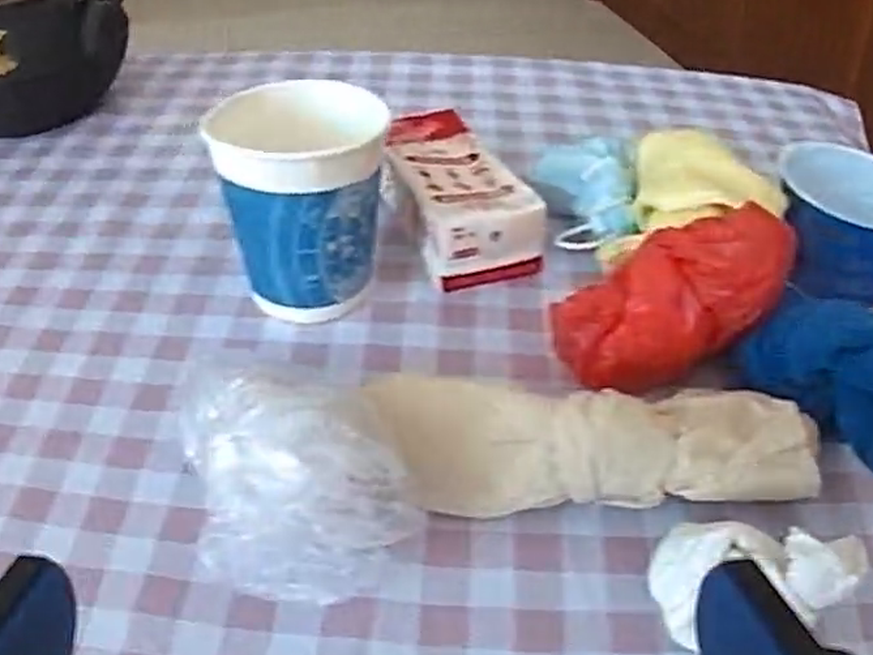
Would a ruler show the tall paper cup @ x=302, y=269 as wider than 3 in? nope
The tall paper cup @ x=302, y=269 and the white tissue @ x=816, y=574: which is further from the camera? the tall paper cup
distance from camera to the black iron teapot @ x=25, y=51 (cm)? 43.3 cm
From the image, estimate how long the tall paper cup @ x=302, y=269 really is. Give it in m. 0.100 m
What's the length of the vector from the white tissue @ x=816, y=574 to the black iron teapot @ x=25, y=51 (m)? 0.482 m
